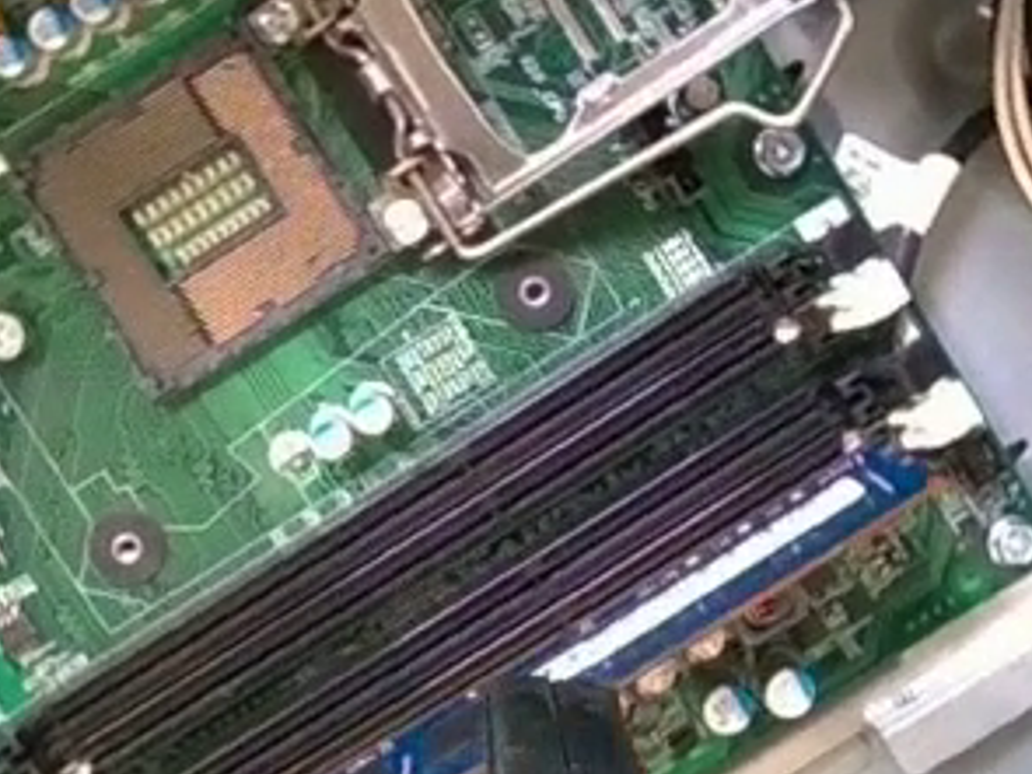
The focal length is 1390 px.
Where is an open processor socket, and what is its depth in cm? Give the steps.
Position in the image: (190, 218)
Endpoints: (133, 101), (273, 331)
Span in the image = √((273 − 133)² + (331 − 101)²) = 269 px
Actual span ≈ 4.0 cm
Distance from the camera = focal length × actual span ÷ span in the image = 1390 × 4.0 ÷ 269 = 20.7 cm
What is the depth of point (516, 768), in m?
0.14
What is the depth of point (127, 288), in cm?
21.0
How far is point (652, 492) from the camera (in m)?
0.21
